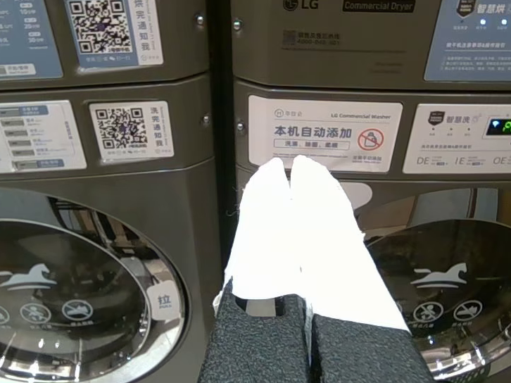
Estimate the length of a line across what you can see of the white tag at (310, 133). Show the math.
Physical span ≈ 18.7 cm
Endpoints: (249, 131), (395, 138)
Apparent span = √((395 − 249)² + (138 − 131)²) = 146 px
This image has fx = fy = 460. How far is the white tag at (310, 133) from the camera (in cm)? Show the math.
Distance from the camera = focal length × physical span / apparent span = 460 × 18.7 / 146 = 58.9 cm
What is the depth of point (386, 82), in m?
0.54
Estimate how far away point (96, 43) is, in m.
0.53
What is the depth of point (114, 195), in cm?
66.7
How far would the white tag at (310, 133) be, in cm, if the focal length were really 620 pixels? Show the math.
Distance from the camera = focal length × physical span / apparent span = 620 × 18.7 / 146 = 79.4 cm
